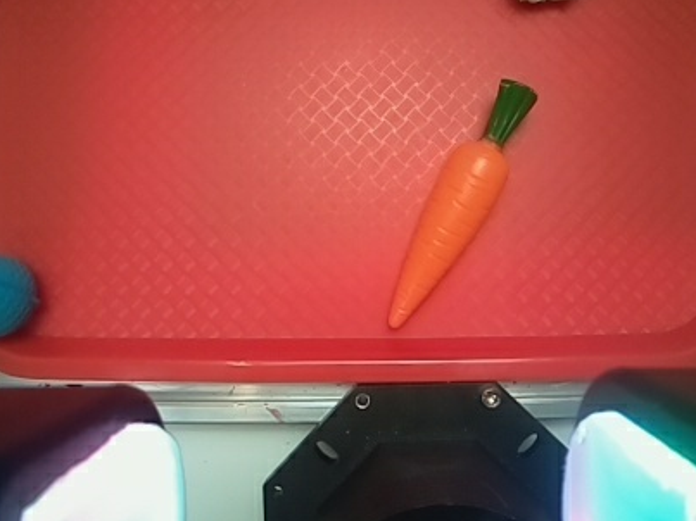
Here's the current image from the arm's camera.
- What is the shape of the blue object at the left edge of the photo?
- Rounded, like a ball
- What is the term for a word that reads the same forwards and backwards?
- Such a word is called a palindrome.
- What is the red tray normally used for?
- Holding or carrying items
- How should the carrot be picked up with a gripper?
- Close the gripper gently across the middle of its orange body.
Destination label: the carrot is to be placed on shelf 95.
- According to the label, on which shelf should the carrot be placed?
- The carrot should be placed on shelf 95.
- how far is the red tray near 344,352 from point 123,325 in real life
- 11.4 cm.
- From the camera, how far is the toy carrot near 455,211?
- 27.5 cm.
